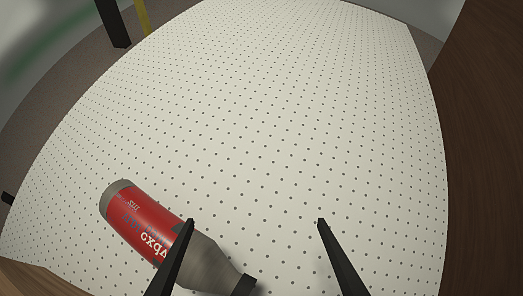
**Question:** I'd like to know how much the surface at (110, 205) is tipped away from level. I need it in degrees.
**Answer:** 12°

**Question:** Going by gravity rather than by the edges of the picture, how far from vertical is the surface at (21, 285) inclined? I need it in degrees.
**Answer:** 0°

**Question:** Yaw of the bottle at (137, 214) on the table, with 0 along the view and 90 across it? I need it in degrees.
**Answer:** 63°

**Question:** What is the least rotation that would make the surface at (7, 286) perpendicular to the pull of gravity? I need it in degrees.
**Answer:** 0°

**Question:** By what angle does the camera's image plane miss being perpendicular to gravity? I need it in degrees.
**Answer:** 32°

